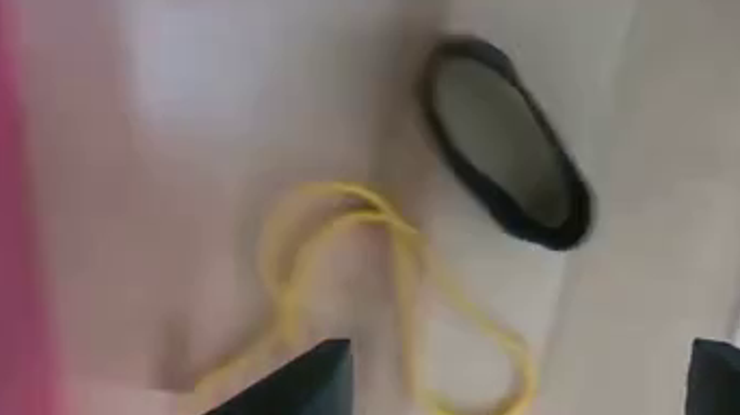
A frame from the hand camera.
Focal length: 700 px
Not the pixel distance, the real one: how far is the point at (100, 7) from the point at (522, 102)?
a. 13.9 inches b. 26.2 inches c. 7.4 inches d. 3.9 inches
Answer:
d.
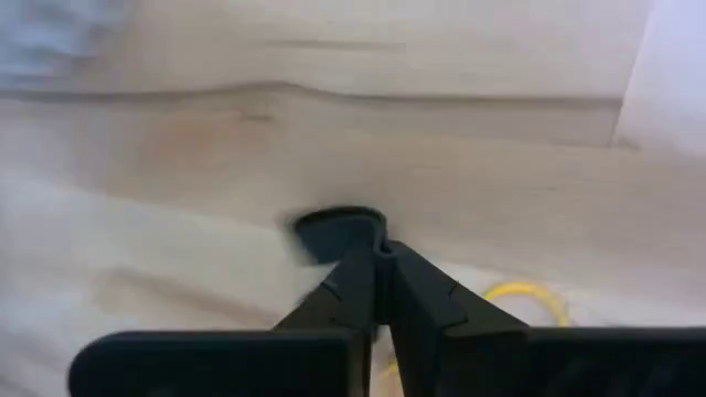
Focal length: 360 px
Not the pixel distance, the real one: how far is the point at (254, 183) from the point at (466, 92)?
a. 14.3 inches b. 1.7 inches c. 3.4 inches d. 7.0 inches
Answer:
c.
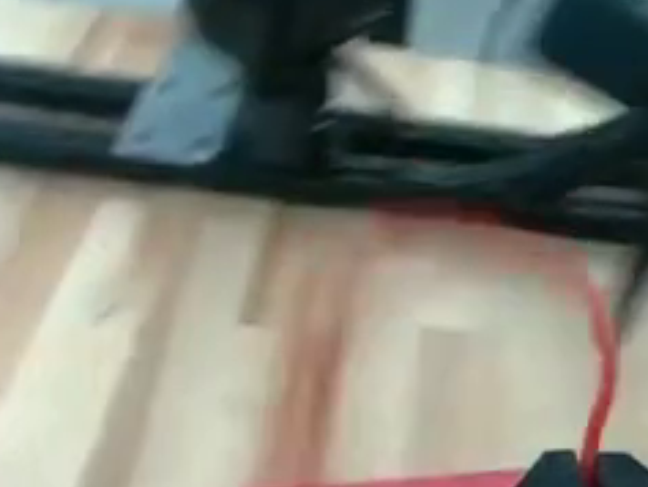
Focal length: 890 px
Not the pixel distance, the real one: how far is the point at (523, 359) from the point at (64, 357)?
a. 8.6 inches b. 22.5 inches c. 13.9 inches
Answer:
a.
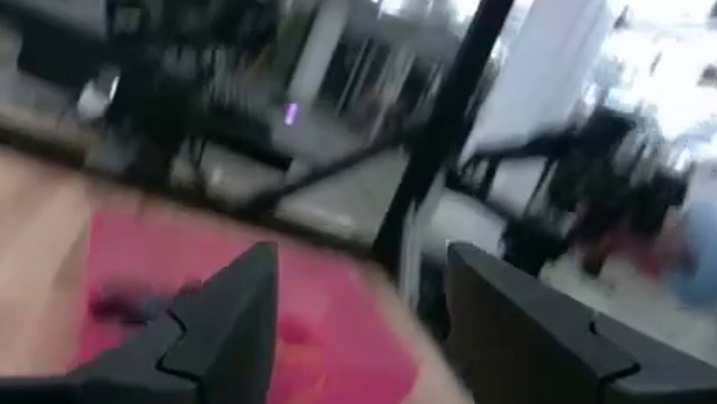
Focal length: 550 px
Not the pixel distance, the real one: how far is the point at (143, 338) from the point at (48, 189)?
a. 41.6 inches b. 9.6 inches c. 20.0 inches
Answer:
c.
